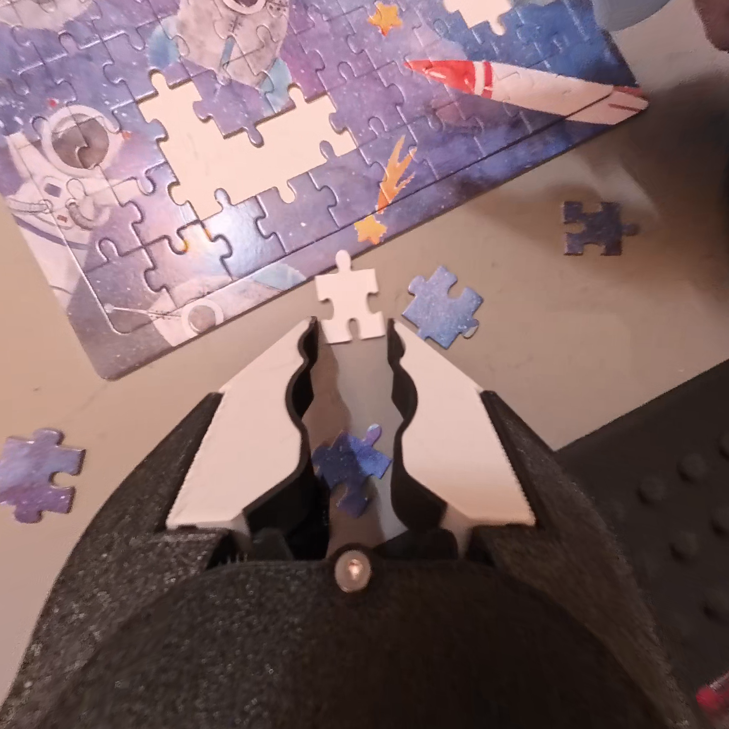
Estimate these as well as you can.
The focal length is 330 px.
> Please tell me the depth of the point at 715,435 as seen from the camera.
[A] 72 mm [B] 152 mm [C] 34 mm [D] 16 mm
B
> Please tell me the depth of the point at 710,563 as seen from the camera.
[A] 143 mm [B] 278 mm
A
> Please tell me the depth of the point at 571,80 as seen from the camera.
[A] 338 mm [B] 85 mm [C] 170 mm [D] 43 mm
C
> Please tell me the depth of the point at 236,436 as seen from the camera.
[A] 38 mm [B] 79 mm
B
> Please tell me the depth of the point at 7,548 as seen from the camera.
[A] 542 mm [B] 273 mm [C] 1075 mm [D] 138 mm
D
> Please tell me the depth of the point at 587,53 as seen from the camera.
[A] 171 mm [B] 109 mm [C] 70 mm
A
